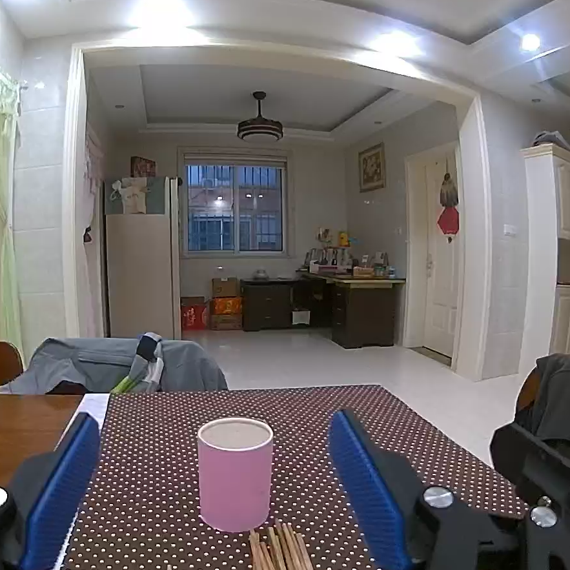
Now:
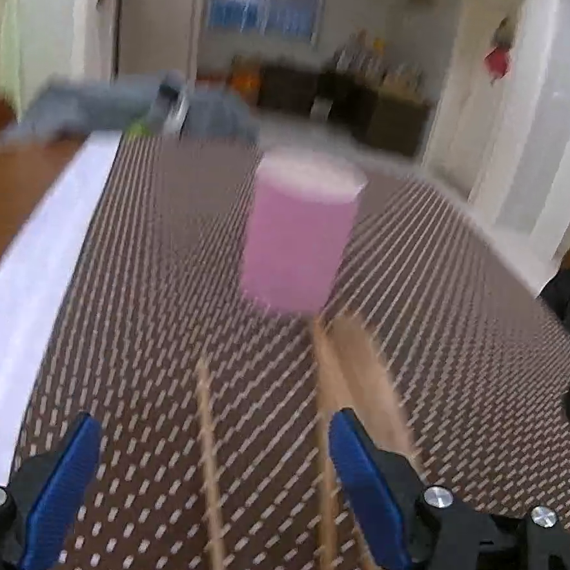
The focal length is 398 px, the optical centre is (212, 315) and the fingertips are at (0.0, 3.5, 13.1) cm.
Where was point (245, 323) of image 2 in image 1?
[202, 540]
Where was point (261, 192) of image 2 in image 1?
[203, 451]
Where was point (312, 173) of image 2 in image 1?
[240, 430]
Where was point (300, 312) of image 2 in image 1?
[242, 531]
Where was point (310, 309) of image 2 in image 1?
[249, 528]
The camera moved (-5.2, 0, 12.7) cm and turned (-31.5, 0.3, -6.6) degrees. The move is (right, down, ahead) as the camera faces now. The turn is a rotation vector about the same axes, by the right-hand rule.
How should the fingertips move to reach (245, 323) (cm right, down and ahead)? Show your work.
Match in image 1: (202, 540)
Lens distortion: too large to triangulate
Estimated depth ~ 30.7 cm
Right of the camera = (x - centre x) * depth / focal length = (245 - 212) * 30.7 / 398 = 2.5 cm
Down from the camera = (y - centre y) * depth / focal length = (323 - 315) * 30.7 / 398 = 0.6 cm
Offset = (right, down, depth) - fingertips = (2.5, 0.6, 30.7) - (0.0, 3.5, 13.1) = (2.5, -2.9, 17.6) cm
If I closed now, would that point be between the fingertips? no
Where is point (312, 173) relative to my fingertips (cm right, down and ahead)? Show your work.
Match in image 1: (240, 430)
Lens distortion: too large to triangulate
Estimated depth ~ 29.4 cm
Right of the camera ~ 7.8 cm
Down from the camera ~ -11.2 cm
Offset = (right, down, depth) - fingertips = (7.8, -11.2, 29.4) - (0.0, 3.5, 13.1) = (7.8, -14.7, 16.3) cm
If I closed now, would that point be between the fingertips? no
